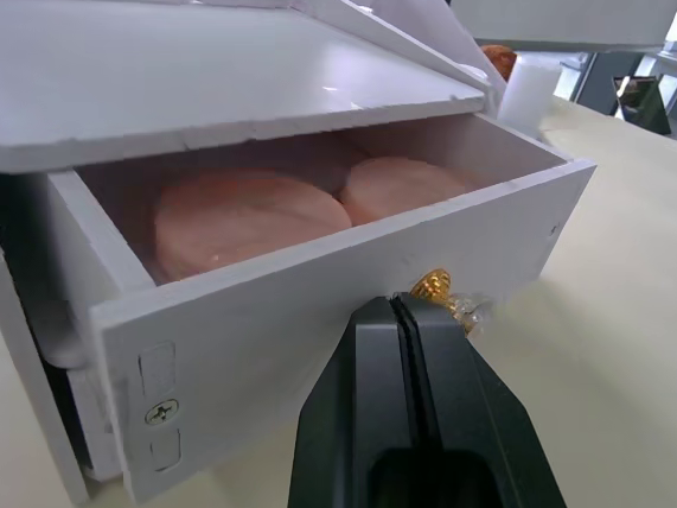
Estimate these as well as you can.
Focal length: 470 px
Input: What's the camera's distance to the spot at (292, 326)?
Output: About 8.9 cm.
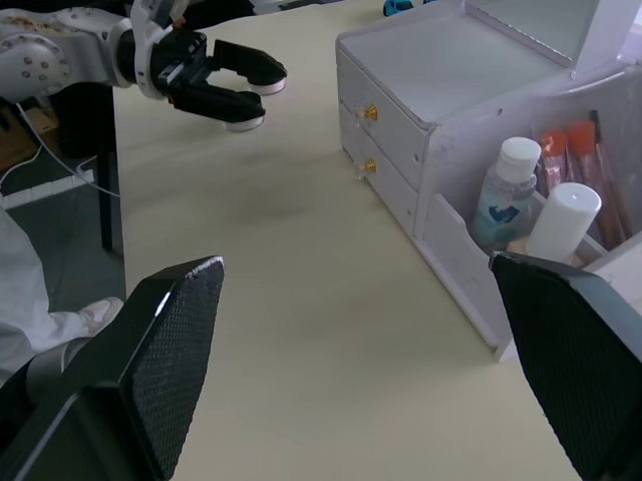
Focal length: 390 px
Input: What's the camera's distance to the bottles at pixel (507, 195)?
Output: About 25.6 cm.
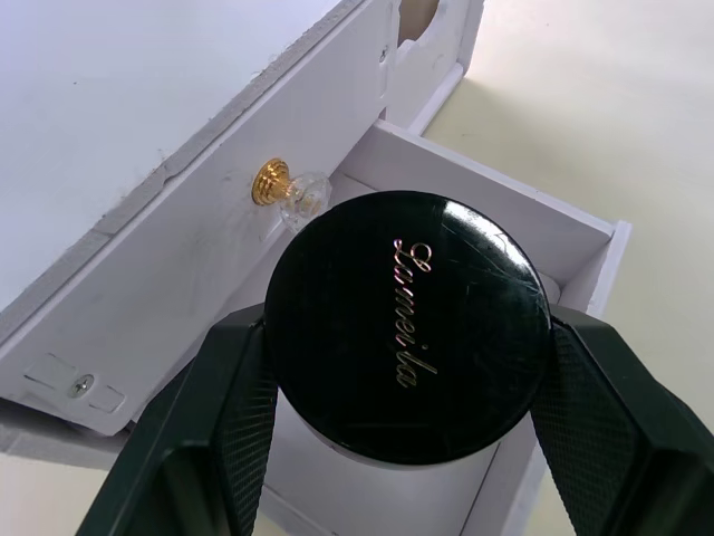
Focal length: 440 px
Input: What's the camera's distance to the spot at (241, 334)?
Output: About 7.5 cm.
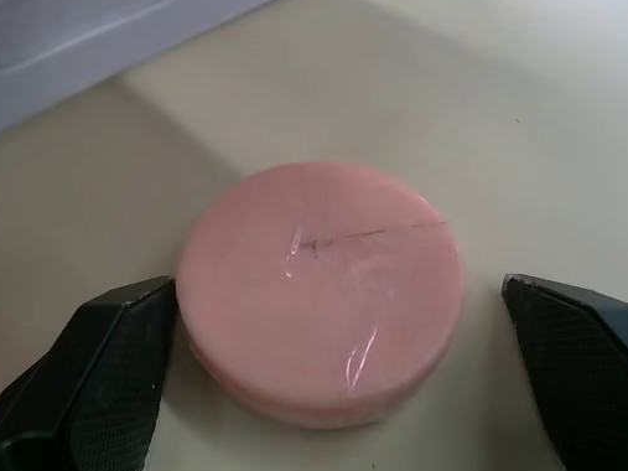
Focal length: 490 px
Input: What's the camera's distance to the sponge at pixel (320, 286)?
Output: About 8.7 cm.
